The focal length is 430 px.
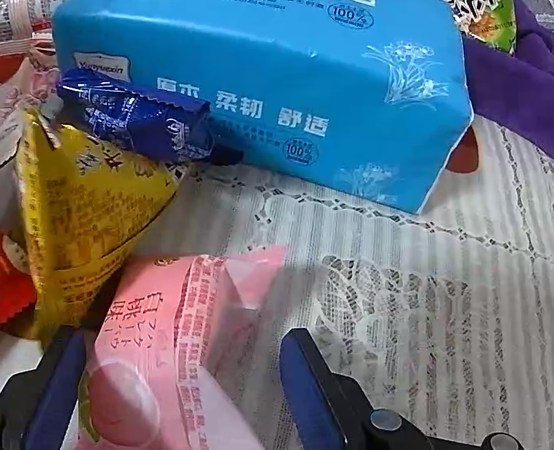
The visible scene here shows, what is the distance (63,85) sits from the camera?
0.375 ft

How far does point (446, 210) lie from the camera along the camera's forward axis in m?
0.173

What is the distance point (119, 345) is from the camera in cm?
9.8

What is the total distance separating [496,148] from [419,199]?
0.080 metres

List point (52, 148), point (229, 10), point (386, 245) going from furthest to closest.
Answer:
point (386, 245)
point (229, 10)
point (52, 148)

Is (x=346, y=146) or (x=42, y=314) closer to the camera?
(x=42, y=314)

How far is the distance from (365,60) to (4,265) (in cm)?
13.0

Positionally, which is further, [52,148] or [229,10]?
[229,10]

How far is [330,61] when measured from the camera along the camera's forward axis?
126mm

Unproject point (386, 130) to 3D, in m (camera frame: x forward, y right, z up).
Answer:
(0.139, 0.038, 0.031)

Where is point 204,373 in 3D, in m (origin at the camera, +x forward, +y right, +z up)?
(0.094, -0.016, -0.035)

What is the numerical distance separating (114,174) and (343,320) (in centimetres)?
8.6

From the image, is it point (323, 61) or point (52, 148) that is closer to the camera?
point (52, 148)

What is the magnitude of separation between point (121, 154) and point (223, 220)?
0.166ft

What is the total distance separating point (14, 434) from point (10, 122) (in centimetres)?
10.9

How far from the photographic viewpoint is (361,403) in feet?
0.264

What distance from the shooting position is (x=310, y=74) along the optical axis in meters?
0.130

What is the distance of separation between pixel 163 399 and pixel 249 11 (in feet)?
0.396

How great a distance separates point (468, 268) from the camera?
15.7cm

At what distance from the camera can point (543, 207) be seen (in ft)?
0.610

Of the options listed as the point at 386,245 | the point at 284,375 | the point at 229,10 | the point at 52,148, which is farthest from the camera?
the point at 386,245

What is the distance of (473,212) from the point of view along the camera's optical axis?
17.5cm

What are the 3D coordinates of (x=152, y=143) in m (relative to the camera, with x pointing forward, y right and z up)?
(0.120, -0.036, 0.024)
